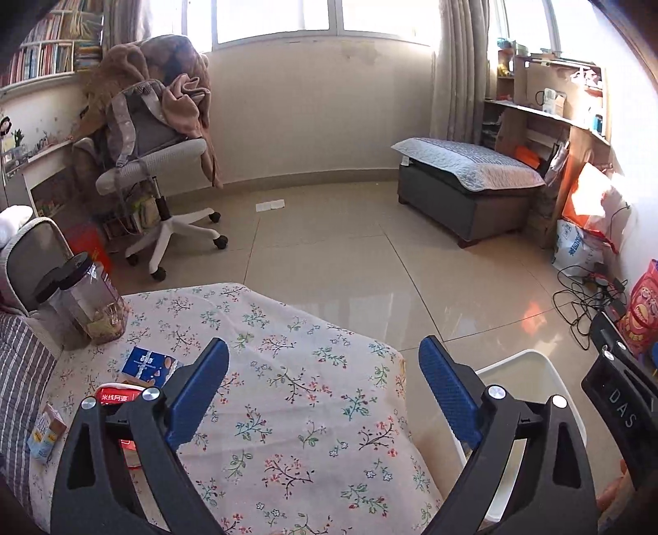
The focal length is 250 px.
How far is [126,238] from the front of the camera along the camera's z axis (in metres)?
1.277

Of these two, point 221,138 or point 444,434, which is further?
point 221,138

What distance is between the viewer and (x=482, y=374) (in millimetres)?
284

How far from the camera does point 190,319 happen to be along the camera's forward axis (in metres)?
0.394

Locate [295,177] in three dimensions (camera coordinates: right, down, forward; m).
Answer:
(-0.195, -0.636, 1.617)

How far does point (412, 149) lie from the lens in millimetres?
1102

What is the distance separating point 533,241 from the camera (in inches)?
39.88

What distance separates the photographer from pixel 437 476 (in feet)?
0.789

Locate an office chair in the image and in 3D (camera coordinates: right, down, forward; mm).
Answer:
[156,164], at (-584, -376, 683)

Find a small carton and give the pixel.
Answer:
[45,432]

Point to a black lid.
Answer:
[74,269]

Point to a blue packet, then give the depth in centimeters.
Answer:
(150,366), 29.3 centimeters

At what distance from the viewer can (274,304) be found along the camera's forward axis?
44.3 cm

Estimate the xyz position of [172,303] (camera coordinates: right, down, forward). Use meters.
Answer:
(-0.295, 0.060, 0.426)

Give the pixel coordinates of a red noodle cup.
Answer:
(117, 396)

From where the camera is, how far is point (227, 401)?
0.280m

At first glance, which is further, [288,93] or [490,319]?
[288,93]

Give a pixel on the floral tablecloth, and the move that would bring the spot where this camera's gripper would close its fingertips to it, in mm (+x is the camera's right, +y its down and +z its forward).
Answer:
(296, 370), offset (-36, 94, 186)

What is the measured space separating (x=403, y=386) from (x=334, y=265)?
63.8 centimetres

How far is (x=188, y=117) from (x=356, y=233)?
34.25 inches

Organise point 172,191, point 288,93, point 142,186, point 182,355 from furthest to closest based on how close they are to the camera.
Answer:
point 172,191 > point 288,93 > point 142,186 > point 182,355

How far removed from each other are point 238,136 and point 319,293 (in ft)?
4.074

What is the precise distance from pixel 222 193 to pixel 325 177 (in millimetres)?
719
